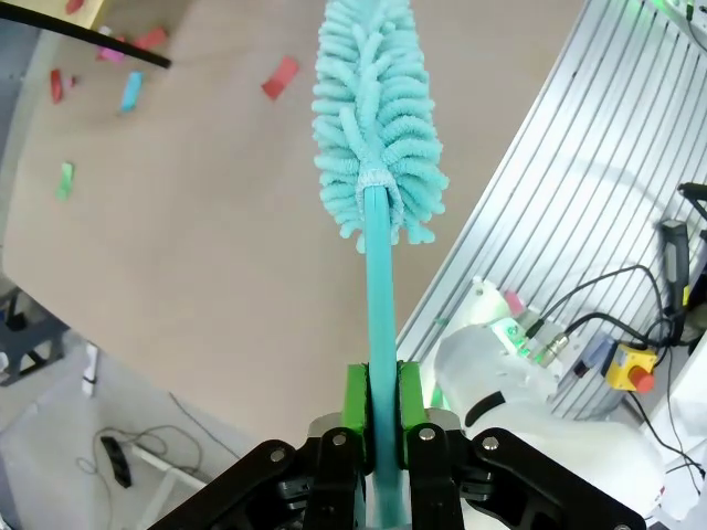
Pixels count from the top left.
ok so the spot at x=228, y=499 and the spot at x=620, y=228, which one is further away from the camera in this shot The spot at x=620, y=228
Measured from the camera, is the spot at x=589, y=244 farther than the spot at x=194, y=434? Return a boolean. False
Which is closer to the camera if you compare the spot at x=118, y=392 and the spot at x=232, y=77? The spot at x=232, y=77
